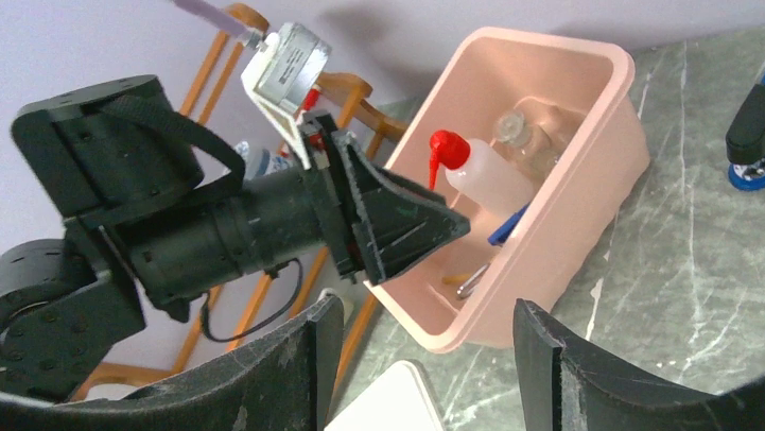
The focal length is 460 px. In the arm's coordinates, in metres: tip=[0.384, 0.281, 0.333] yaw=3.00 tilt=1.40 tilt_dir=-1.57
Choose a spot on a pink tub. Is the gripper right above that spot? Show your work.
Pink tub: pixel (532, 71)
Where the gripper would land: (687, 418)
Offset right in the image ≈ -0.050 m
Offset up in the image ≈ 0.339 m
Image right, in the arm's axes = (cos(yaw), sin(yaw)) = (cos(3.00), sin(3.00)) = (-0.990, 0.141)
Image up, in the arm's axes = (-sin(yaw), cos(yaw)) = (-0.141, -0.990)
Move = offset right × image right + offset up × image up = -0.050 × (-0.990, 0.141) + 0.339 × (-0.141, -0.990) = (0.002, -0.343) m
Target = tip + move = (0.384, 0.281) + (0.002, -0.343) = (0.386, -0.062) m
Distance to move = √(0.002² + (-0.343)²) = 0.343 m
Lined up (within 0.02 m)? 0.343 ≥ 0.02, so no
